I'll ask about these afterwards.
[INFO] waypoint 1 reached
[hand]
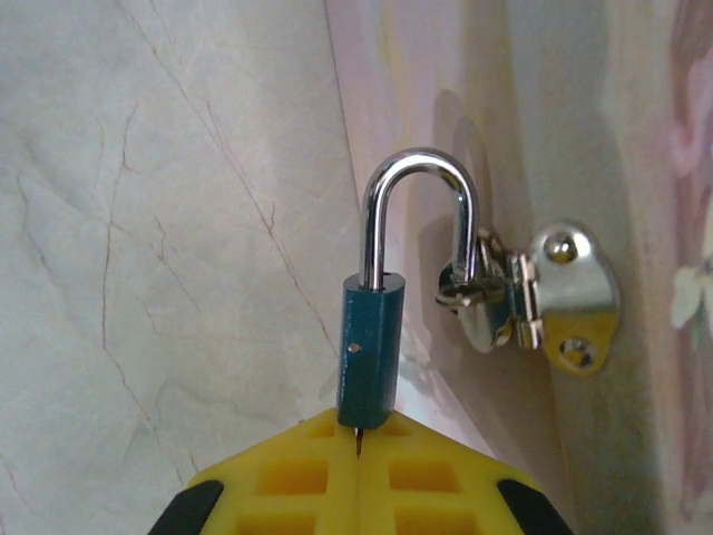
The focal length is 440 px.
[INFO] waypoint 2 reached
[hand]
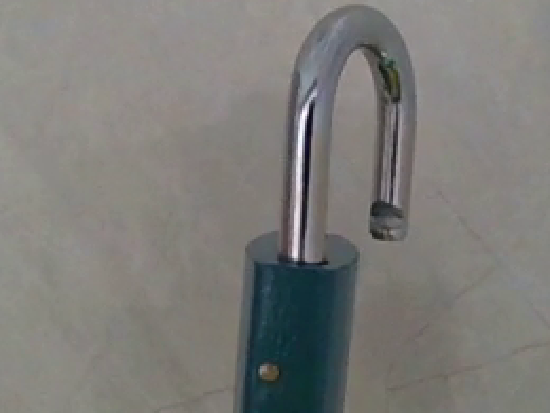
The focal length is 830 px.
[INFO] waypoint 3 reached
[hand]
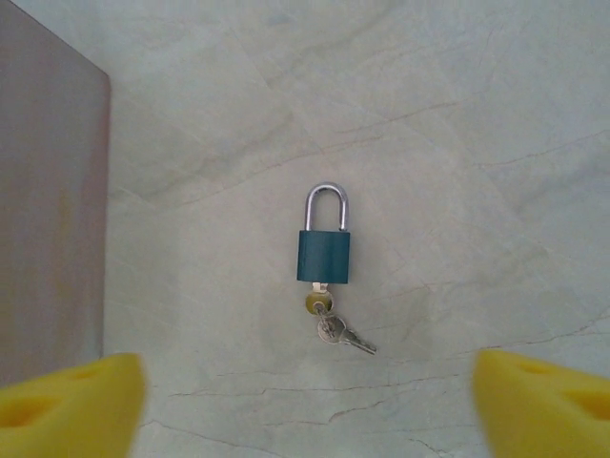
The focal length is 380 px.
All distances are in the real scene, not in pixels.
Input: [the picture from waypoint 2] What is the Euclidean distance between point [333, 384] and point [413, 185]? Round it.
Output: 2 inches
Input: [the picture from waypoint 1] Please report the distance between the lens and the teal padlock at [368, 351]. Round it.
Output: 3 inches
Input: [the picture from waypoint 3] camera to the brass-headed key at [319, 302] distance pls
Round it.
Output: 7 inches
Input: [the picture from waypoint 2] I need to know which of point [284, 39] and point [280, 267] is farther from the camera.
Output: Point [284, 39]
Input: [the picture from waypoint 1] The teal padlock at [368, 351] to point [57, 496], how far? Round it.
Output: 3 inches
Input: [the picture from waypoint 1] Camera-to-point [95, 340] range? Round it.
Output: 4 inches
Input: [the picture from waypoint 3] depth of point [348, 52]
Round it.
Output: 8 inches
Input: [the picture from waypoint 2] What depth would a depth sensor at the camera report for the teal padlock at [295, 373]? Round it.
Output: 3 inches
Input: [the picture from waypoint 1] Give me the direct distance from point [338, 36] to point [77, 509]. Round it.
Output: 6 inches
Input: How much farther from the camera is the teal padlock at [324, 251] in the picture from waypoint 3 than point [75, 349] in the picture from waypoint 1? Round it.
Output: 3 inches
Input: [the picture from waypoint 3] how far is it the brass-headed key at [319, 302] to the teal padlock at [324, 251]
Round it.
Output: 1 inch
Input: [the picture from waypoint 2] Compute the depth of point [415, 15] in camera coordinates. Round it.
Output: 5 inches
